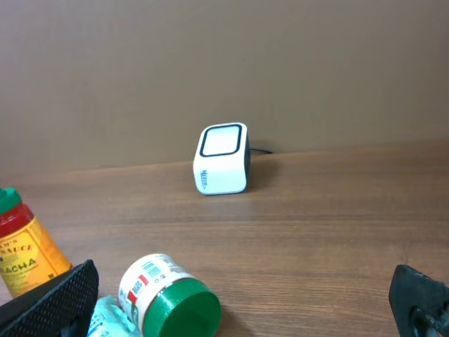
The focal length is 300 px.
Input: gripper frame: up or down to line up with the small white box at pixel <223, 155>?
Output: Down.
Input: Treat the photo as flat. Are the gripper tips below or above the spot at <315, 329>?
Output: Above.
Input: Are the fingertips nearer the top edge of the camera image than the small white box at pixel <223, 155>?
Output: No.
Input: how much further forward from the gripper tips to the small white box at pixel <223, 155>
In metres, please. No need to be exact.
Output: About 0.40 m.
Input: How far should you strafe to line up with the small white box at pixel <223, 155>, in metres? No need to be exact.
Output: Left 0.04 m.
